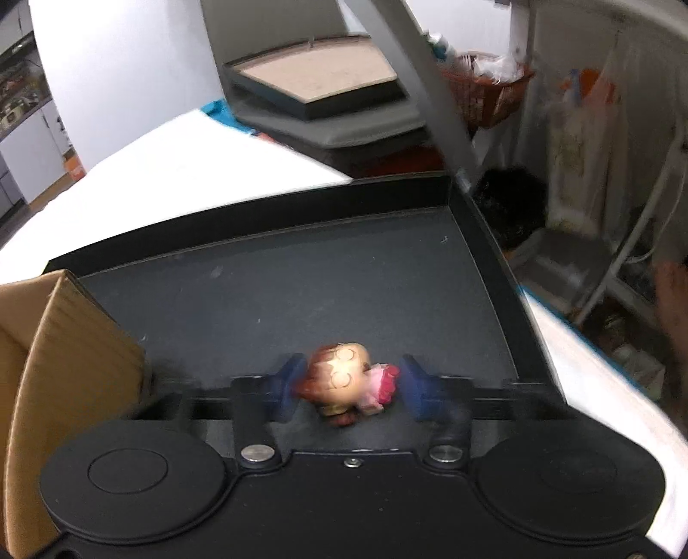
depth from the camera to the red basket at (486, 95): 13.7 inches
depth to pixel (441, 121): 14.8 inches
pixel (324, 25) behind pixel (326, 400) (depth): 20.7 inches
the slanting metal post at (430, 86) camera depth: 12.4 inches
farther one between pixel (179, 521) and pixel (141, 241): Pixel (141, 241)
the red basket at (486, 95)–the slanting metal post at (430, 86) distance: 3.8 inches
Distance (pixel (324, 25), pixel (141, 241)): 31.0 inches
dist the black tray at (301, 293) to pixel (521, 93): 18.7 inches
